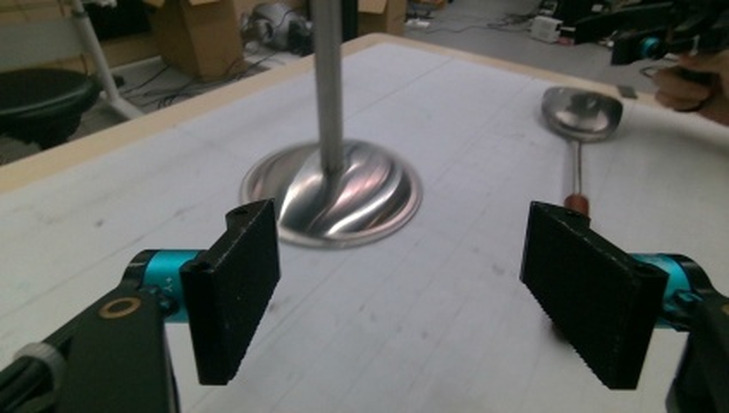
- Relative to the camera, is pixel (427, 384) farther off than pixel (165, 59)? True or false?
- False.
- Please tell me the depth of pixel (461, 150) as seen from the camera. No need to be exact.
- 37cm.
- What is the depth value of pixel (272, 59)? No need to be exact.
- 226cm.
